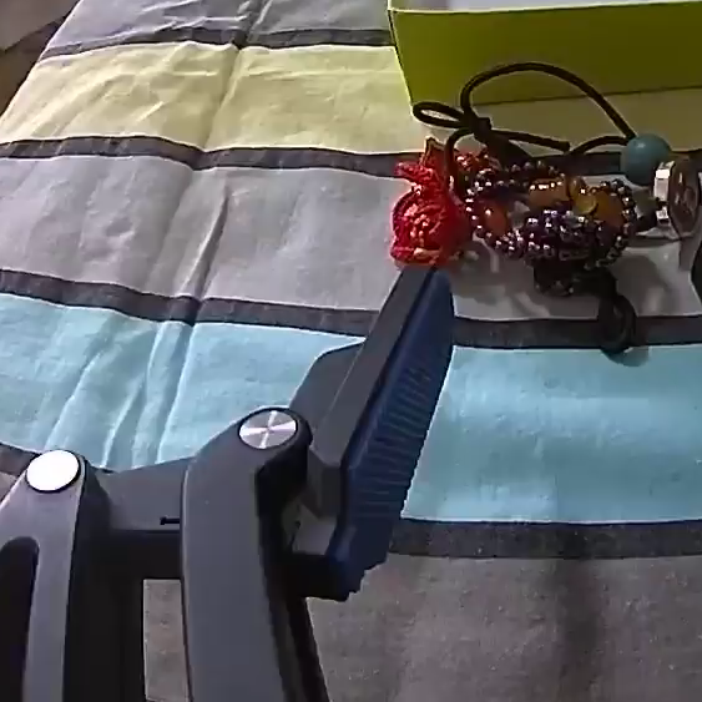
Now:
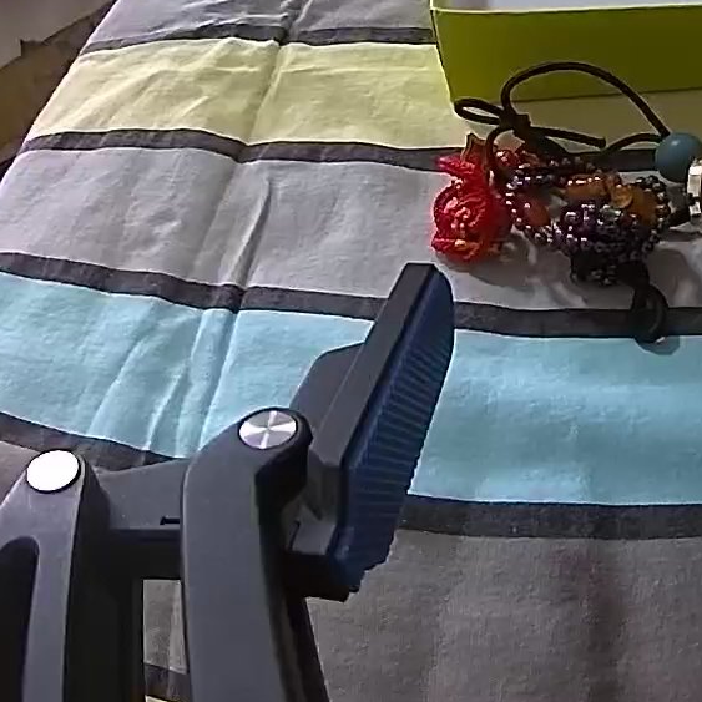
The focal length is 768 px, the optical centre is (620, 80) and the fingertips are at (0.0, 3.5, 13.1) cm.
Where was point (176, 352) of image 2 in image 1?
[132, 366]
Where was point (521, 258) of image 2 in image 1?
[483, 267]
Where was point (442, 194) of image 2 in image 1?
[401, 201]
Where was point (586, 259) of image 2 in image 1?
[550, 268]
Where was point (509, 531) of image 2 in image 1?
[475, 552]
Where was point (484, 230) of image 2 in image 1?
[444, 237]
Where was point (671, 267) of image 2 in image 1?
[639, 274]
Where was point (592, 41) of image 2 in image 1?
[556, 41]
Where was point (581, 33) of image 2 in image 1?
[544, 32]
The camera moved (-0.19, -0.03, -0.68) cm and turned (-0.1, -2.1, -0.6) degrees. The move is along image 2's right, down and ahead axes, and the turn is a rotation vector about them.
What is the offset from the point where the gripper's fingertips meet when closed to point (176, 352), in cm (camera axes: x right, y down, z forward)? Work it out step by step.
Same point in image 1: (132, 366)
Lens distortion: too large to triangulate
Estimated depth ≈ 16.1 cm
Right of the camera ≈ -11.2 cm
Down from the camera ≈ 6.8 cm
From the fingertips = (right, down, depth) − fingertips = (-11.2, 6.8, 16.1) − (0.0, 3.5, 13.1) = (-11.2, 3.3, 3.0) cm
Between the fingers? no
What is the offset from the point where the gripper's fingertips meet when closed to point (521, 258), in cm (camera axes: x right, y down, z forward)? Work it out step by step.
Same point in image 1: (483, 267)
Lens distortion: too large to triangulate
Estimated depth ≈ 18.9 cm
Right of the camera = (x − centre x) × depth / focal length = (521 − 620) × 18.9 / 768 = -2.4 cm
Down from the camera = (y − centre y) × depth / focal length = (258 − 80) × 18.9 / 768 = 4.4 cm
From the fingertips = (right, down, depth) − fingertips = (-2.4, 4.4, 18.9) − (0.0, 3.5, 13.1) = (-2.4, 0.9, 5.8) cm
Between the fingers? no
